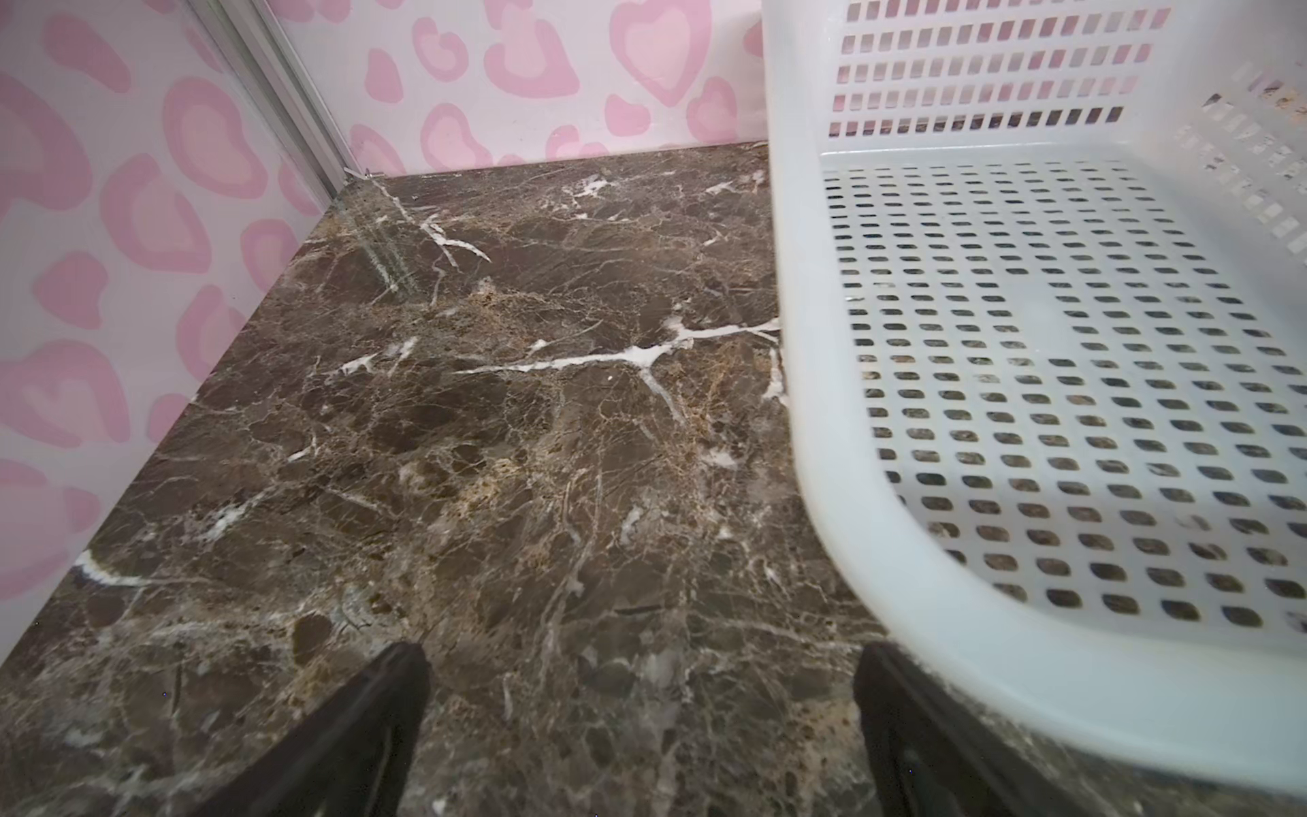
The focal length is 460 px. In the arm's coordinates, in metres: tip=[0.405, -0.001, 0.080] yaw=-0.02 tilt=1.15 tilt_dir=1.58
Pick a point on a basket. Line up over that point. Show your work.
Basket: pixel (1041, 168)
Spot straight below the gripper: (657, 713)
Gap right in the image ≈ 0.243 m
Gap up in the image ≈ 0.261 m
Image right, in the arm's axes = (cos(yaw), sin(yaw)) = (cos(-0.02), sin(-0.02)) = (1.000, -0.020)
Image up, in the arm's axes = (-sin(yaw), cos(yaw)) = (0.020, 1.000)
Move = gap right × image right + gap up × image up = 0.243 × (1.000, -0.020) + 0.261 × (0.020, 1.000) = (0.248, 0.256) m
New position = tip + move = (0.405, -0.001) + (0.248, 0.256) = (0.653, 0.255) m
Distance to move = √(0.248² + 0.256²) = 0.356 m
Lined up before moving (within 0.02 m)? 0.356 ≥ 0.02, so no
